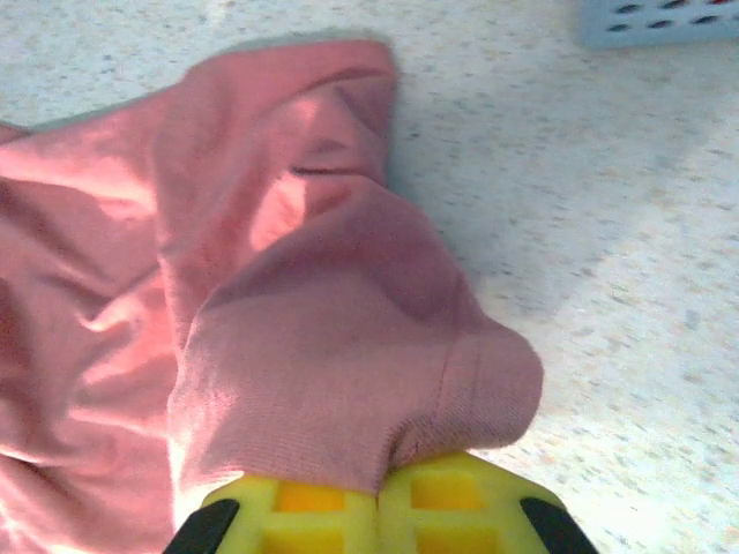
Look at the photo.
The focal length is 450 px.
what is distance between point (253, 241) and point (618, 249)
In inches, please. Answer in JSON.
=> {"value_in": 6.7}
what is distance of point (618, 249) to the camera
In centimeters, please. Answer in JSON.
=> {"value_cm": 20.1}
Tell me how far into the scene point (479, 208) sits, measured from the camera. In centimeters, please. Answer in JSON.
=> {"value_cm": 21.8}
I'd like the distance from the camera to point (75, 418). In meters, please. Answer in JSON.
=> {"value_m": 0.280}
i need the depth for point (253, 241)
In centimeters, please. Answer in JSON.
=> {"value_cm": 21.9}
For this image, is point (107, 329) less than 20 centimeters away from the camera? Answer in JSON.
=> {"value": false}
